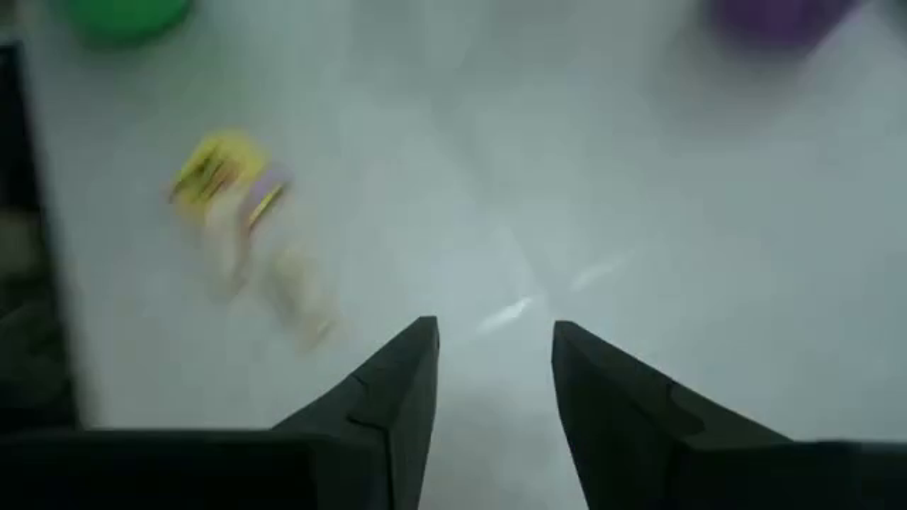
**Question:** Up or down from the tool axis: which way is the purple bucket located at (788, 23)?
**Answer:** Up

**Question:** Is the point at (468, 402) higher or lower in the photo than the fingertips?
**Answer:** Lower

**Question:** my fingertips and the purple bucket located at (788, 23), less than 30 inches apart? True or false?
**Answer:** True

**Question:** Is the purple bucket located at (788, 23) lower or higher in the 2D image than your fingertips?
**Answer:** Higher

